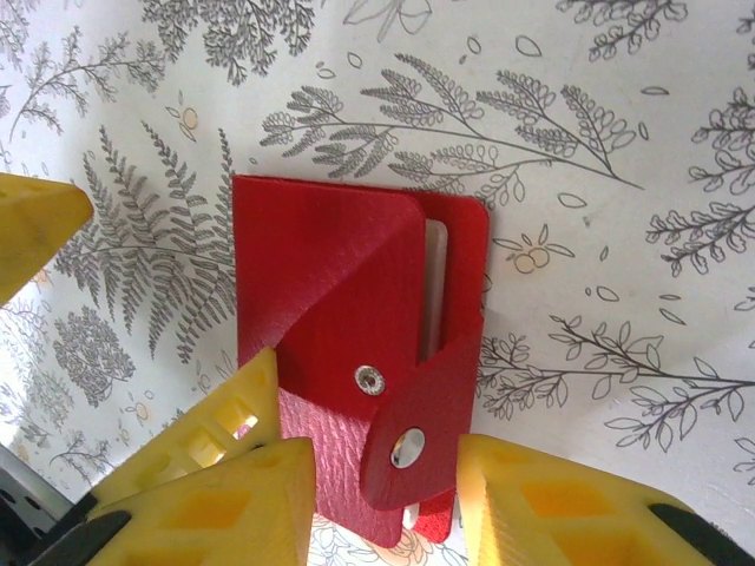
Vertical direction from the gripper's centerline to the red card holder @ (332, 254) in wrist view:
up
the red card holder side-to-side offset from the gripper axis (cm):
1.4 left
